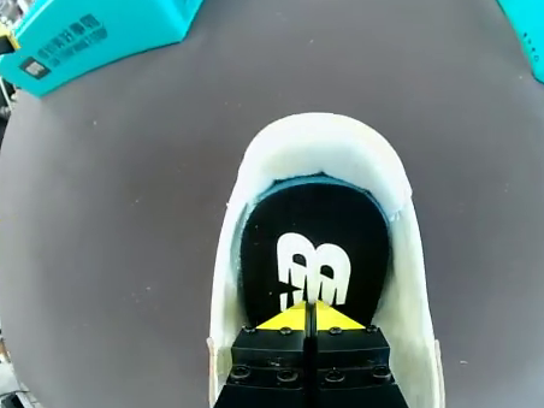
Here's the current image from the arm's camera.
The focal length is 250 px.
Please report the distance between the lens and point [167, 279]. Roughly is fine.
191 mm.
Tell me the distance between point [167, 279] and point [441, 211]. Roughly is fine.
222 mm.
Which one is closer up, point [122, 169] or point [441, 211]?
Point [441, 211].
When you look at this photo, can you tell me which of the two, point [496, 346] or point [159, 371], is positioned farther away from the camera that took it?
Point [159, 371].
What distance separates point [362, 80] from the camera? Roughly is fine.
182 mm.
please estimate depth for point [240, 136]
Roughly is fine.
193 mm.
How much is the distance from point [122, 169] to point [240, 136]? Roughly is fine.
124 mm.
